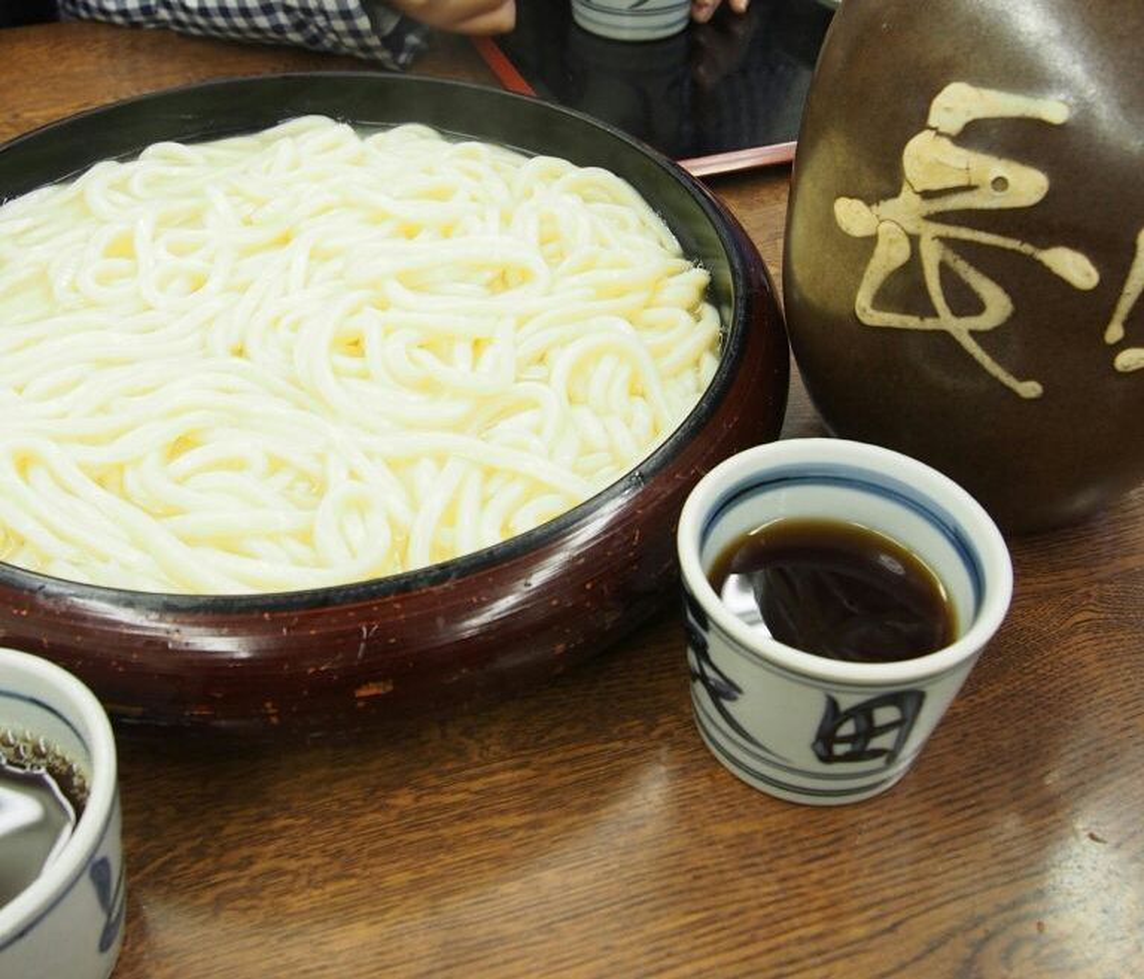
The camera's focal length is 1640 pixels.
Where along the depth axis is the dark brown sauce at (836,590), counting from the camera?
Roughly 42.8 cm.

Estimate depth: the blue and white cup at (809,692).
Roughly 38.6 cm.

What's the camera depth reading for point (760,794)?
Roughly 42.7 cm.

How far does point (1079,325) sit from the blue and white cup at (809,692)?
Roughly 12.0 cm.

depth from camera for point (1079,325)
Roughly 41.8 cm.

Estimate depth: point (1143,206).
Roughly 39.9 cm.

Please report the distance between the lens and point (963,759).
Roughly 43.6 cm.

